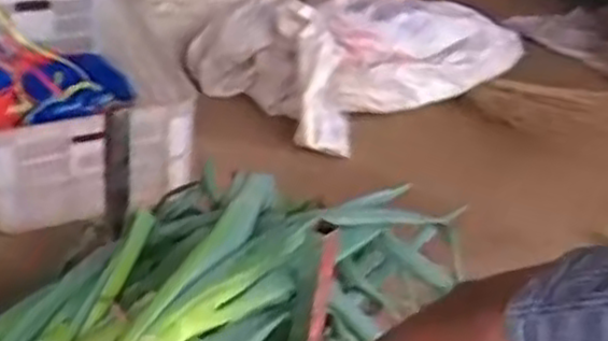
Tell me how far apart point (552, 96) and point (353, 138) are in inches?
20.82

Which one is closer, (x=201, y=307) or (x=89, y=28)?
(x=201, y=307)

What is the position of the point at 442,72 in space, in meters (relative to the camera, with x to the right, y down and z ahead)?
(0.331, -0.234, 1.952)

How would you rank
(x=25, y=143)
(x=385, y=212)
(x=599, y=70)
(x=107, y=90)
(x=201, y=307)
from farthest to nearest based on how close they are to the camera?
(x=599, y=70) → (x=107, y=90) → (x=25, y=143) → (x=385, y=212) → (x=201, y=307)

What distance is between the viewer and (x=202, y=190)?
45.69 inches

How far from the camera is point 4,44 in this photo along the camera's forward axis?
5.752 ft

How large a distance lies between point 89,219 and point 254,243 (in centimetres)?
69.6

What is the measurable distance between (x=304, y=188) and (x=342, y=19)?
0.409m

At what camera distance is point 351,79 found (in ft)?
6.075

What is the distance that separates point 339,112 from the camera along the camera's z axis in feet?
6.047

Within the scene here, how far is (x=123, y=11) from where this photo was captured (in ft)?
5.939

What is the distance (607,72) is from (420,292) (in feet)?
5.887

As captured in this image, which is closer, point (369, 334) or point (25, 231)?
point (369, 334)

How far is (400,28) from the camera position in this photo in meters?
1.972

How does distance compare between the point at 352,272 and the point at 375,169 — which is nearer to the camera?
the point at 352,272

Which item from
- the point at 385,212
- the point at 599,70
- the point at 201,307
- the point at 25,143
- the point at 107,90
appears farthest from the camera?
the point at 599,70

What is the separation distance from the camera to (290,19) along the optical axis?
179.9cm

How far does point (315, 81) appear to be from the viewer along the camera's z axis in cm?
180.1

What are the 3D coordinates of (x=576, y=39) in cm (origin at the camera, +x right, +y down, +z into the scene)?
(89.3, -43.1, 272.5)

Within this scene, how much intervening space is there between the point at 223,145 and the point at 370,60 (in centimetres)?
40.4

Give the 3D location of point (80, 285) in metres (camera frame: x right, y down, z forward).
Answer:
(-0.231, 0.119, 0.798)

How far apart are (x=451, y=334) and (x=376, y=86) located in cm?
149.5

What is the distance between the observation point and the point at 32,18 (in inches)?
69.59
